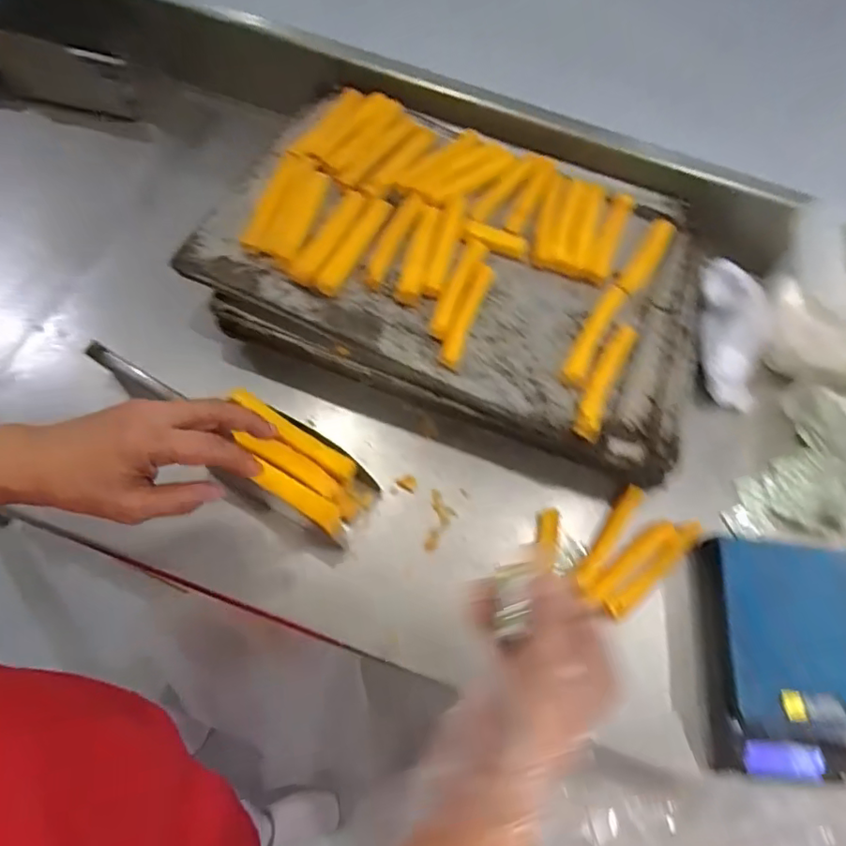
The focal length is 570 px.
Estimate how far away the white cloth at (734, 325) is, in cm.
61.5
